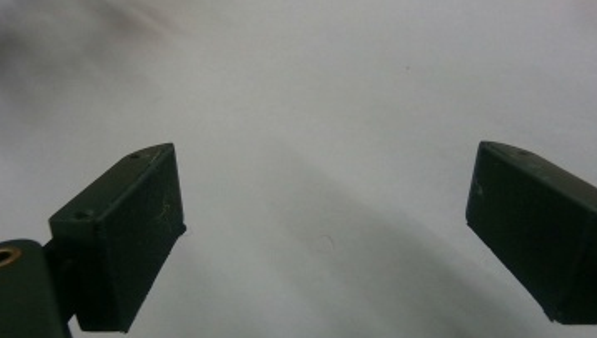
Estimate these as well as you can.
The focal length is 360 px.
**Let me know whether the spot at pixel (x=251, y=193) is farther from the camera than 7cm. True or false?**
True

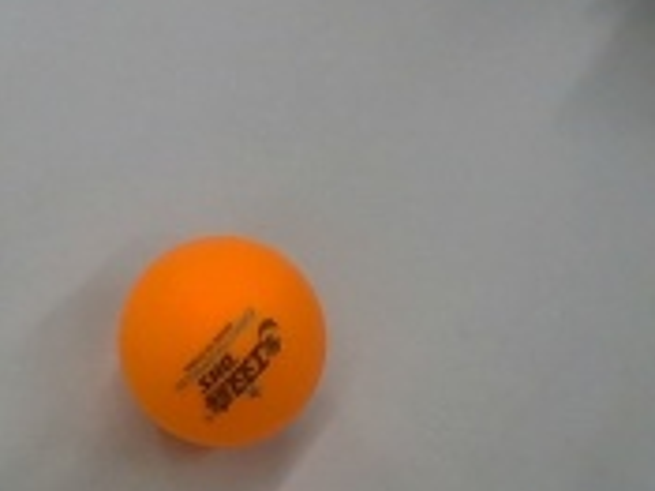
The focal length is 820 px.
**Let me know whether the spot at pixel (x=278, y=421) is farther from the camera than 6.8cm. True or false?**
True

